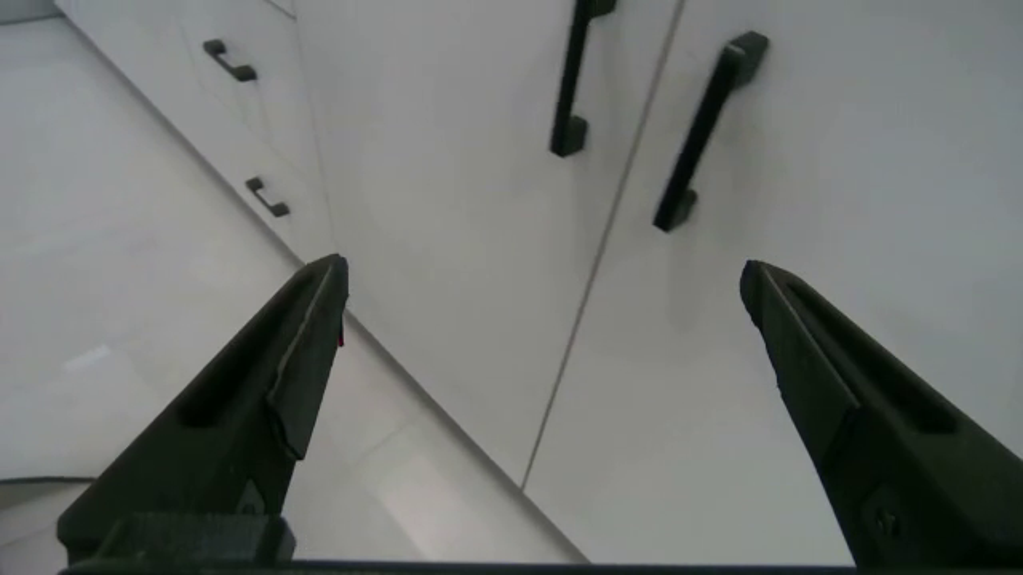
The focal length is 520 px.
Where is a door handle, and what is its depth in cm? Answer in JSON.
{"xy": [744, 50], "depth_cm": 21.9}
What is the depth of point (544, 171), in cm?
37.3
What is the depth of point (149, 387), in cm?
84.6
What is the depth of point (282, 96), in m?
0.656
